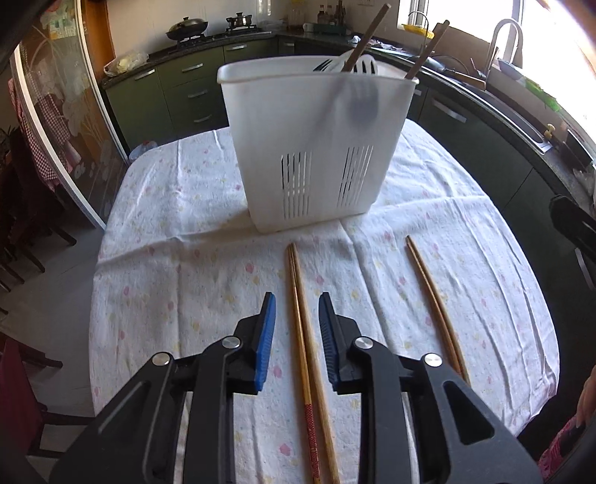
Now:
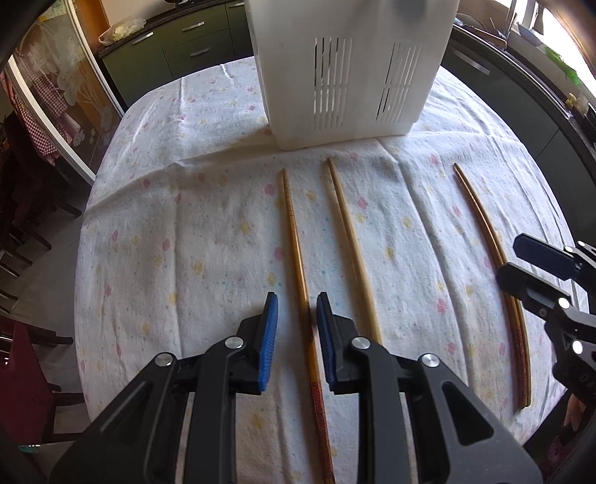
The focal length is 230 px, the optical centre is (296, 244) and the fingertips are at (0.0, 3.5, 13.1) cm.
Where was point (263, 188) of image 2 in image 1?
[244, 267]
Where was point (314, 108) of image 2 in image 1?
[283, 204]
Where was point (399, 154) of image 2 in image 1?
[355, 235]
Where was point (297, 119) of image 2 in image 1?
[270, 212]
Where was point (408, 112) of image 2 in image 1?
[366, 196]
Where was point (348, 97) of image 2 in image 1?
[311, 194]
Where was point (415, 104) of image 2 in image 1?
[372, 188]
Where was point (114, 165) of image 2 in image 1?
[121, 225]
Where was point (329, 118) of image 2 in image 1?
[296, 210]
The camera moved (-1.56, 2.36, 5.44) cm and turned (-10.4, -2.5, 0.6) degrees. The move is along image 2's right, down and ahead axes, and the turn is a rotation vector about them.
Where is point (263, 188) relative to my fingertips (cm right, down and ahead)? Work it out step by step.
Match in image 1: (244, 267)
Lens distortion: small
Without the rotation = (244, 267) rotated by (10.4, 2.5, -0.6) degrees = (255, 226)
Parallax in y = 226 - 188 = 38 px
Pixels from centre = 226 - 244 = -18 px
Depth = (focal length * move down - pixels from centre * move ahead) / parallax = (230 * 2.36 - (-18) * 5.44) / 38 = (542.8 - (-97.92)) / 38 = 640.72 / 38 = 16.9 cm
Right of the camera = (x - centre x) * depth / focal length = (263 - 296) * 16.9 / 230 = -2.4 cm
Down from the camera = (y - centre y) * depth / focal length = (188 - 244) * 16.9 / 230 = -4.1 cm
Offset = (right, down, depth) - fingertips = (-2.4, -4.1, 16.9) - (0.0, 3.5, 13.1) = (-2.4, -7.6, 3.8) cm
Would the fingertips close on that exact spot? no
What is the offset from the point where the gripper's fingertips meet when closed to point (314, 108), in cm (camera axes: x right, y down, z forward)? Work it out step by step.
Match in image 1: (283, 204)
Lens distortion: too large to triangulate
Depth by eye: about 14.3 cm
Right of the camera: about 1.3 cm
Down from the camera: about -9.7 cm
Offset = (right, down, depth) - fingertips = (1.3, -9.7, 14.3) - (0.0, 3.5, 13.1) = (1.3, -13.2, 1.2) cm
Would the fingertips close on that exact spot? no
